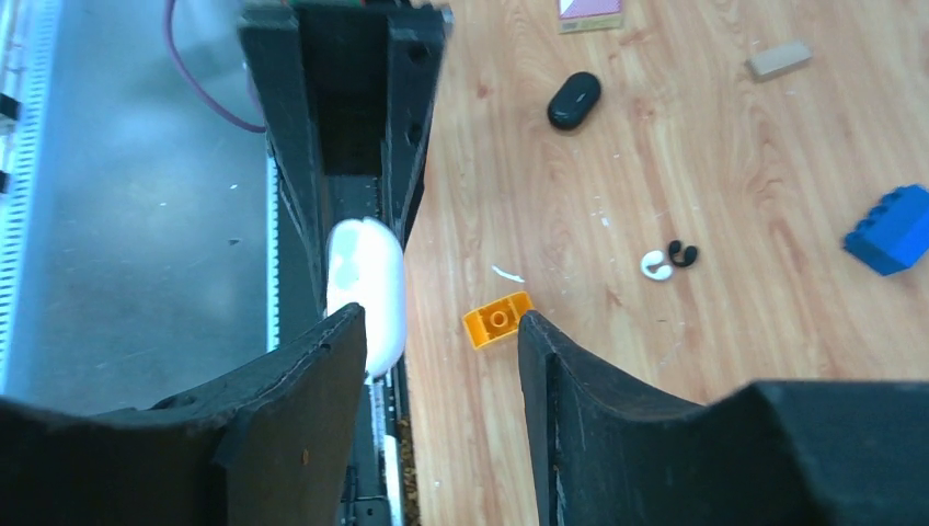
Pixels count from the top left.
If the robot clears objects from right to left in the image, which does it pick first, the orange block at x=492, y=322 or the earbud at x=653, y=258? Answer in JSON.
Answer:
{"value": "the earbud"}
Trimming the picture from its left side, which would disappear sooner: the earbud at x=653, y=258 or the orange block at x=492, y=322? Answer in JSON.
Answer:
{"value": "the orange block"}
